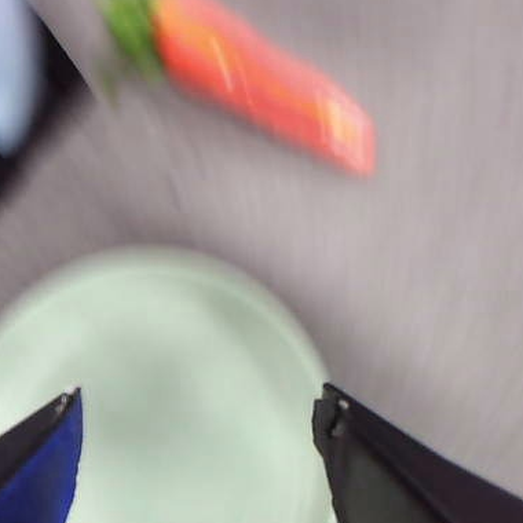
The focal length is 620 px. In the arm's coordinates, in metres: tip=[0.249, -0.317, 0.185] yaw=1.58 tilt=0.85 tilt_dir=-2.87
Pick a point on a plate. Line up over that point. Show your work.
Plate: pixel (201, 509)
Where the gripper would land: (311, 499)
Offset right in the image ~ -0.051 m
Offset up in the image ~ -0.003 m
Image right, in the arm's axes = (cos(yaw), sin(yaw)) = (cos(1.58), sin(1.58)) = (-0.009, 1.000)
Image up, in the arm's axes = (-sin(yaw), cos(yaw)) = (-1.000, -0.009)
Move = offset right * image right + offset up * image up = -0.051 * (-0.009, 1.000) + (-0.003) * (-1.000, -0.009) = (0.003, -0.051) m
Goal = tip + move = (0.249, -0.317) + (0.003, -0.051) = (0.252, -0.368) m
Length of the move = sqrt(0.003**2 + (-0.051)**2) = 0.051 m
Already lined up (within 0.02 m)? 0.051 >= 0.02, so no
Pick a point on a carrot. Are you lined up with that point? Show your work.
Carrot: pixel (174, 32)
Where the gripper would land: (311, 499)
Offset right in the image ~ -0.047 m
Offset up in the image ~ 0.239 m
Image right, in the arm's axes = (cos(yaw), sin(yaw)) = (cos(1.58), sin(1.58)) = (-0.009, 1.000)
Image up, in the arm's axes = (-sin(yaw), cos(yaw)) = (-1.000, -0.009)
Move = offset right * image right + offset up * image up = -0.047 * (-0.009, 1.000) + 0.239 * (-1.000, -0.009) = (-0.239, -0.049) m
Goal = tip + move = (0.249, -0.317) + (-0.239, -0.049) = (0.010, -0.366) m
Length of the move = sqrt((-0.239)**2 + (-0.049)**2) = 0.244 m
Lined up (within 0.02 m)? 0.244 >= 0.02, so no
